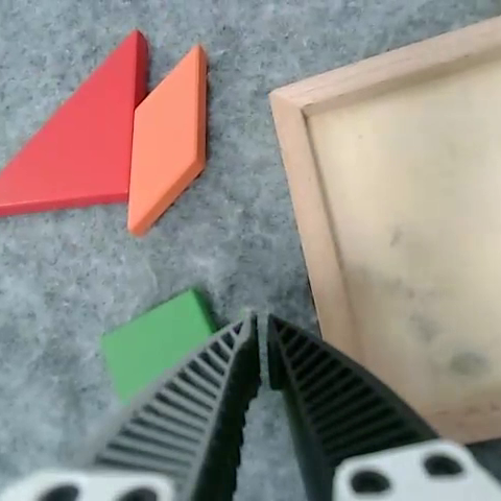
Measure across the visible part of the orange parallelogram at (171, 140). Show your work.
Actual size ≈ 2.7 cm
Edges: (132, 138), (206, 143)
Size in pixels = √((206 − 132)² + (143 − 138)²) = 74 px
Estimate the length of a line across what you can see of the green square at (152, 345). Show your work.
Actual size ≈ 3.7 cm
Edges: (108, 372), (211, 310)
Size in pixels = √((211 − 108)² + (372 − 310)²) = 120 px
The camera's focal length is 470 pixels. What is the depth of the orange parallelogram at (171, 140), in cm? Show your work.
Distance from the camera = focal length × actual size / size in pixels = 470 × 2.7 / 74 = 17.1 cm
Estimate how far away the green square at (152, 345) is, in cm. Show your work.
Distance from the camera = focal length × actual size / size in pixels = 470 × 3.7 / 120 = 14.5 cm
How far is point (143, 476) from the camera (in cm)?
7.0
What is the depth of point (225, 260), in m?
0.156
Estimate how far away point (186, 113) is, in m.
0.162
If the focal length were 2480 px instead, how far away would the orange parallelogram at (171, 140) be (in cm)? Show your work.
Distance from the camera = focal length × actual size / size in pixels = 2480 × 2.7 / 74 = 90.5 cm
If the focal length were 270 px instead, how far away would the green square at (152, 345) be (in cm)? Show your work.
Distance from the camera = focal length × actual size / size in pixels = 270 × 3.7 / 120 = 8.3 cm
